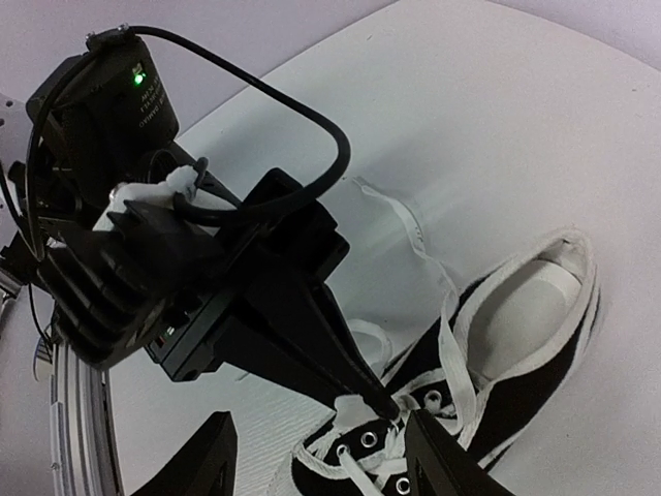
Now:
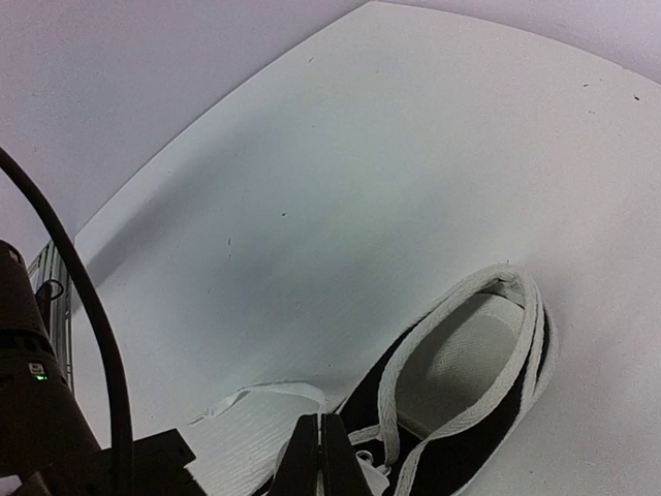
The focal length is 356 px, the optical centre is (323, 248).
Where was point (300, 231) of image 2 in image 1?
[360, 195]
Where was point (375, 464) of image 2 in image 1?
[443, 403]
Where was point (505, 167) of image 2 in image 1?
[557, 155]
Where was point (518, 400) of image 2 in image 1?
[573, 353]
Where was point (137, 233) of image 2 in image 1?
hidden
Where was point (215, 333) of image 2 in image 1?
hidden
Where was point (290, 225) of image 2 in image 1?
[351, 189]
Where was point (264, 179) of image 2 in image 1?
[324, 144]
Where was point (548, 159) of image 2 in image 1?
[597, 153]
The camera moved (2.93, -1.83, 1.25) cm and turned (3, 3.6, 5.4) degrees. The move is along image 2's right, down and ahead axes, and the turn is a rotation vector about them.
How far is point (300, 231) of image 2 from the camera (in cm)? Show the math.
Same point in image 1: (360, 195)
Lens distortion: small
Without the rotation = (360, 195) rotated by (-3, -3.6, -5.4) degrees = (333, 212)
Parallax in x = 333 - 300 = 33 px
Pixels from centre = 333 - 323 = 10 px
Depth = (focal length * move right - pixels from centre * move ahead) / parallax = (356 * 2.93 - 10 * 1.25) / 33 = (1043.08 - 12.5) / 33 = 1030.58 / 33 = 31.2 cm
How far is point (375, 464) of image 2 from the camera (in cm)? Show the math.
Same point in image 1: (443, 403)
Lens distortion: too large to triangulate
Depth ~ 13.0 cm
